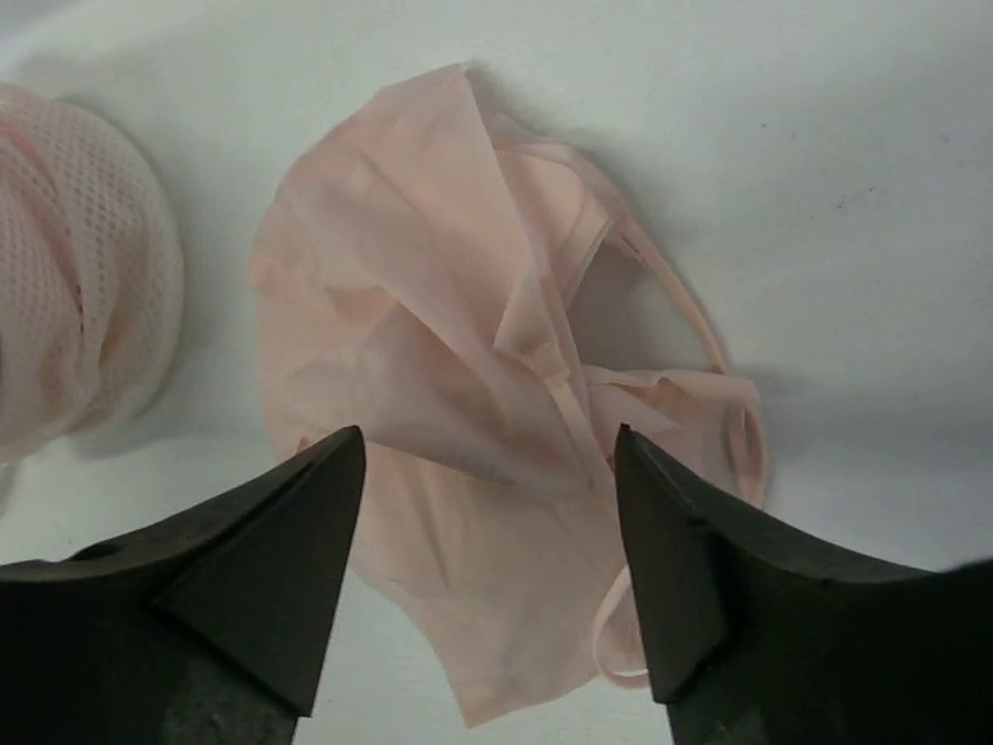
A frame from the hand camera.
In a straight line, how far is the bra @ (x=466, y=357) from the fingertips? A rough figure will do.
0.03 metres

